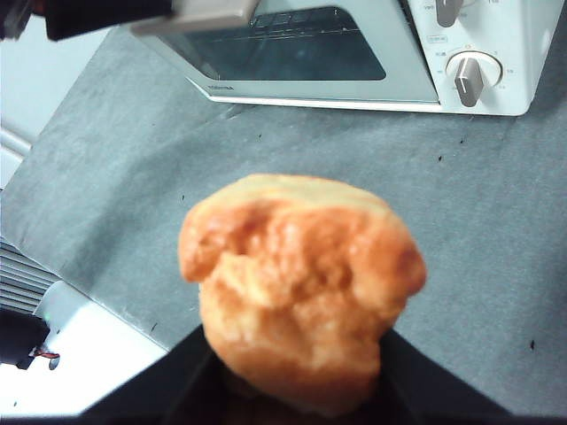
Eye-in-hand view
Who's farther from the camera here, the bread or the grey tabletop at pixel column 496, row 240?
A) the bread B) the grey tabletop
B

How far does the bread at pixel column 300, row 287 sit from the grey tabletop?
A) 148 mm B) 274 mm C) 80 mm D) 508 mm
B

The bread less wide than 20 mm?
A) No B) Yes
A

